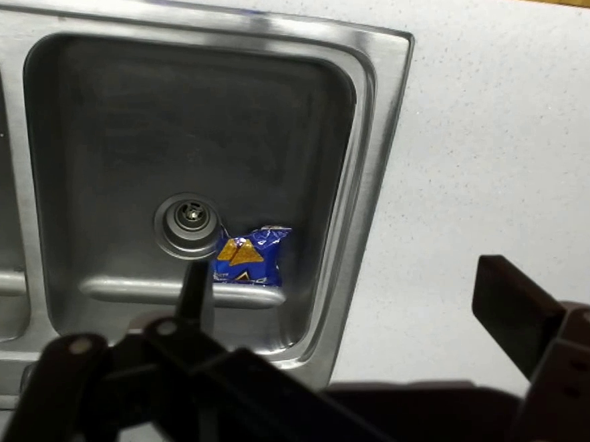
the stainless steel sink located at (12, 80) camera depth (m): 0.483
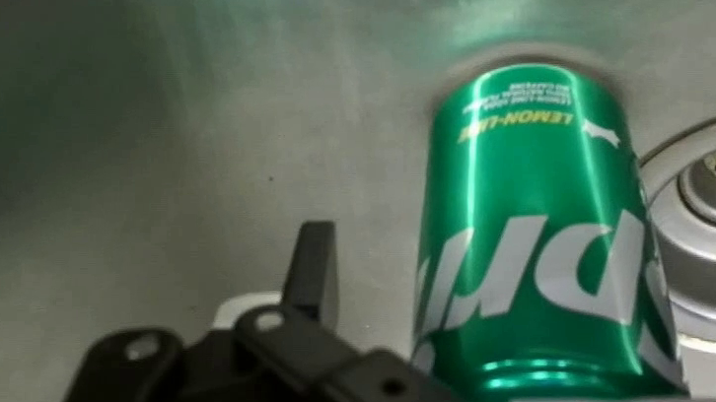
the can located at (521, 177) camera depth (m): 0.160
